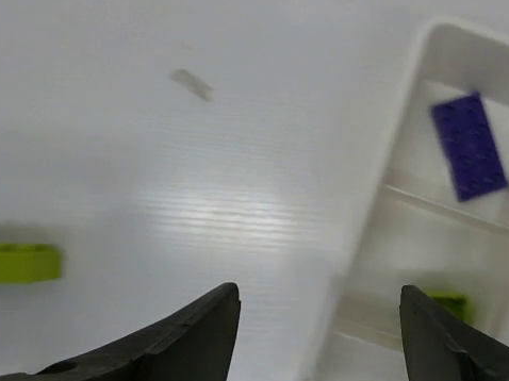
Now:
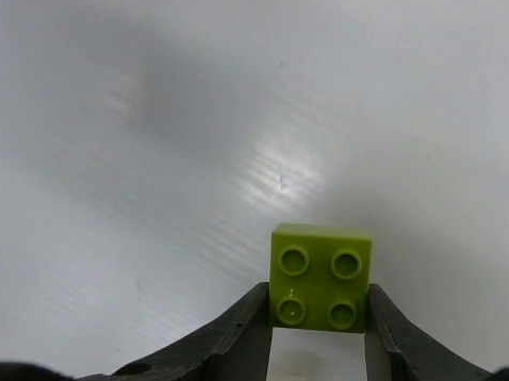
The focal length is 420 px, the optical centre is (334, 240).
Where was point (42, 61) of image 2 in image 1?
out of view
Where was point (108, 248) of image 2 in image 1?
out of view
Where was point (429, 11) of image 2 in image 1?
[55, 179]
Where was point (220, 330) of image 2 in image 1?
on the gripper
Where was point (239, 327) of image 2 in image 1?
on the gripper
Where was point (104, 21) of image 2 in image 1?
out of view
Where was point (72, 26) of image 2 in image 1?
out of view
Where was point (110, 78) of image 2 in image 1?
out of view
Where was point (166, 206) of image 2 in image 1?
out of view
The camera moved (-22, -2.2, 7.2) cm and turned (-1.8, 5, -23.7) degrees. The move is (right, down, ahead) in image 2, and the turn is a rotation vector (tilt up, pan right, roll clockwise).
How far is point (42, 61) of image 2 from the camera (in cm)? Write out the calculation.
Same point in image 1: out of view, so can't triangulate
Depth by eye ~ 17.9 cm
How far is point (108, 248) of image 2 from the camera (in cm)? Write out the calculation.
Same point in image 1: out of view, so can't triangulate
Depth by eye ~ 18.6 cm
